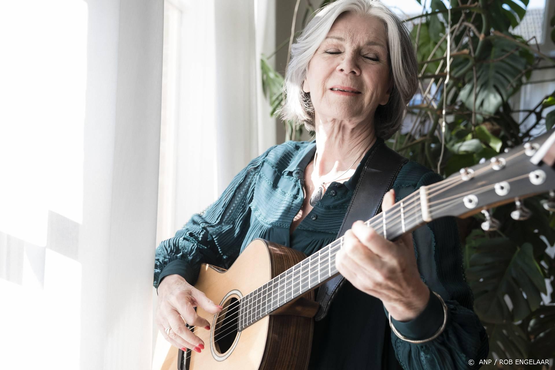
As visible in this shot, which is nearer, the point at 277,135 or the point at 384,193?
the point at 384,193

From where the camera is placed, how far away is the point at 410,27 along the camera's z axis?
2.74 m

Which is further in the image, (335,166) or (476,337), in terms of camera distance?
(335,166)

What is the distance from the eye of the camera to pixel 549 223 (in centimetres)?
195

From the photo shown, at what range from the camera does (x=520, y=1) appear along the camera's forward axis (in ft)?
6.53

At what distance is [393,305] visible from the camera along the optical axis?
74 centimetres

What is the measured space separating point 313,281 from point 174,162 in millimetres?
1066

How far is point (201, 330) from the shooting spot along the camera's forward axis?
112cm

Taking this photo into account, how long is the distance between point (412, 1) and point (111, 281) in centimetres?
223

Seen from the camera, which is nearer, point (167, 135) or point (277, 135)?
point (167, 135)

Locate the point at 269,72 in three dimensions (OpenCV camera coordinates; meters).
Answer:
(-0.04, -0.51, 2.08)

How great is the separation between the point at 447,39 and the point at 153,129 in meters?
1.29

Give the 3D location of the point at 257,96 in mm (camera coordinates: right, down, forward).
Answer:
(-91, -408, 2100)

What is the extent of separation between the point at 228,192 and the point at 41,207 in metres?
0.55

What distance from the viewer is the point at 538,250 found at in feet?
6.21

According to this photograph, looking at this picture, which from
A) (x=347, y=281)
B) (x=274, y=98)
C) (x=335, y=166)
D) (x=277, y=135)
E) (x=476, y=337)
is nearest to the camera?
(x=476, y=337)

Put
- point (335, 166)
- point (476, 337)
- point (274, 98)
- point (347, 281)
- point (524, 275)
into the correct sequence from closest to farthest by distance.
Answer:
1. point (476, 337)
2. point (347, 281)
3. point (335, 166)
4. point (524, 275)
5. point (274, 98)

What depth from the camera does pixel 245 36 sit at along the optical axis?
182cm

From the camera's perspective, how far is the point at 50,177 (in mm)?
902

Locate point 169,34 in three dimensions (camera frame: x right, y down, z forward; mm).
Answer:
(-402, -559, 1698)

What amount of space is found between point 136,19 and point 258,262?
0.63 meters

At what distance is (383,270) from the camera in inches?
26.7

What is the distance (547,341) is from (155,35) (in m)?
1.82
